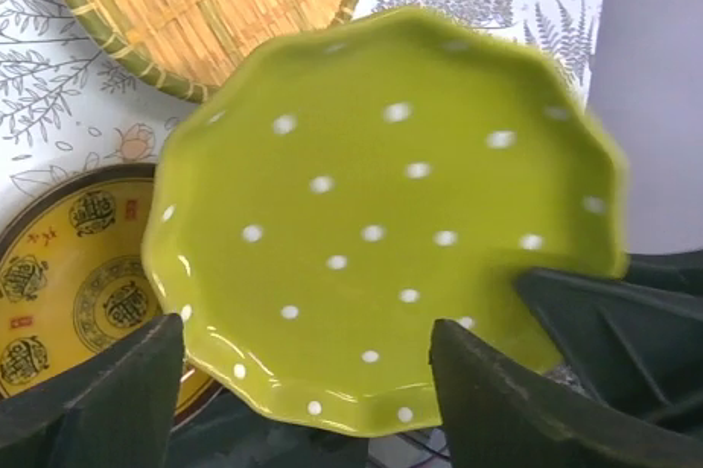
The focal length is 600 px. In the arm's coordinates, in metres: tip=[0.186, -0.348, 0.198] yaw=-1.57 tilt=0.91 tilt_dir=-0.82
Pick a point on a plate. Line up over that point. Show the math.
Plate: at (384, 218)
Where the gripper would land: (52, 219)
Offset right in the picture: about 0.096 m
Offset up in the picture: about 0.004 m
Picture right, in the arm's axes = (cos(yaw), sin(yaw)) = (cos(-1.57), sin(-1.57)) = (0.001, -1.000)
Picture up, in the arm's axes = (-sin(yaw), cos(yaw)) = (1.000, 0.001)
Move = offset right * picture right + offset up * picture up = 0.096 * (0.001, -1.000) + 0.004 * (1.000, 0.001) = (0.004, -0.096) m
Goal = tip + move = (0.186, -0.348) + (0.004, -0.096) = (0.190, -0.444) m
Length of the move = sqrt(0.004^2 + (-0.096)^2) = 0.096 m
Lined up already (within 0.02 m)? 0.096 >= 0.02, so no
